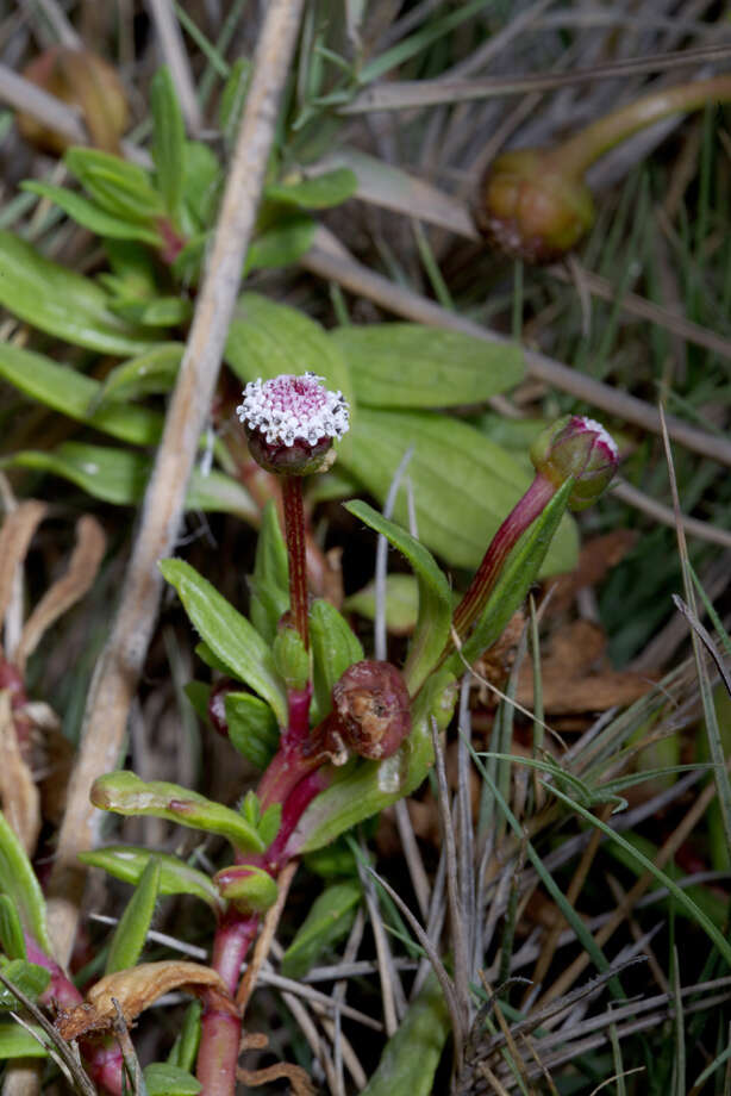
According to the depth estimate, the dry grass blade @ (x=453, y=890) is 11 cm from the camera.
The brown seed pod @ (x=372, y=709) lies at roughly 10 cm from the camera.
